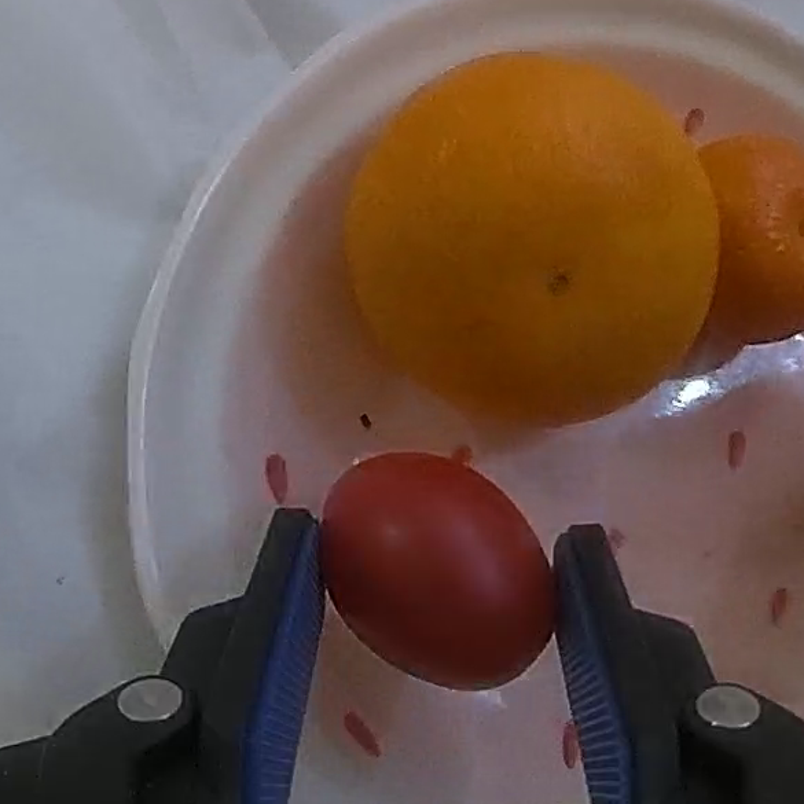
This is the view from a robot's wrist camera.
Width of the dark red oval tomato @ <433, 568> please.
0.04 meters

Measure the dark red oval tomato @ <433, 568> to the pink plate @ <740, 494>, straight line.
0.09 meters

